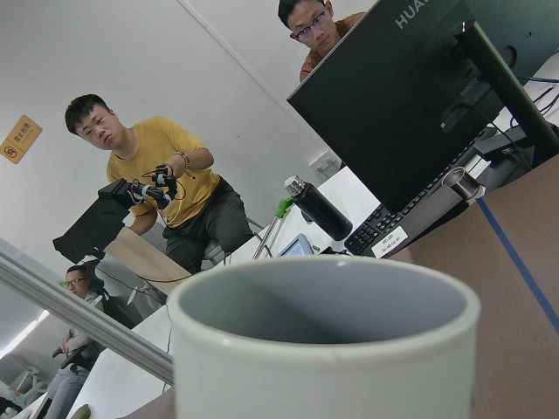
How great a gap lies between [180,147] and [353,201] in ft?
3.462

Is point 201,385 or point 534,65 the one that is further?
point 534,65

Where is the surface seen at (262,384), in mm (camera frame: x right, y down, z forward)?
(-4, 37, 84)

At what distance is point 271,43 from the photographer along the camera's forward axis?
95.55 inches

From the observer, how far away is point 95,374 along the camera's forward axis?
1.961 m

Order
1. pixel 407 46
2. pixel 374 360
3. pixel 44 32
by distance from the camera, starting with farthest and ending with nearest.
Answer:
pixel 44 32 → pixel 407 46 → pixel 374 360

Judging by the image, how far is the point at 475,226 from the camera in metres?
0.665

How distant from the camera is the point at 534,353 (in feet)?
1.546

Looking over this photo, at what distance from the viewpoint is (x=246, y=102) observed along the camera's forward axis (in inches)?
102.33

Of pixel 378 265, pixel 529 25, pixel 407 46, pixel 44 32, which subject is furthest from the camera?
pixel 44 32

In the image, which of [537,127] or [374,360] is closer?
[374,360]

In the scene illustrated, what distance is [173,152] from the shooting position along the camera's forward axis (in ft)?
6.580

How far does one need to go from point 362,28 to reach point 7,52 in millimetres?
2605

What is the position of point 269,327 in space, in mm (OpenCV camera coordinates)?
(-4, 45, 151)

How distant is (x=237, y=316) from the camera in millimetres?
142

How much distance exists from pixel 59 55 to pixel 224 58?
0.998 metres

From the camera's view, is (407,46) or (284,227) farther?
(284,227)

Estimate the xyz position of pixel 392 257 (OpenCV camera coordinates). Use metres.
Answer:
(0.215, 0.094, 0.769)

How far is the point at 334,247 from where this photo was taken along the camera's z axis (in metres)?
1.137

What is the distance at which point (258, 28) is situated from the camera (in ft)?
7.823

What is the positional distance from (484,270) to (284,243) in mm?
841

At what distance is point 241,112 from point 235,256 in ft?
4.207

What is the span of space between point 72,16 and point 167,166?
53.62 inches
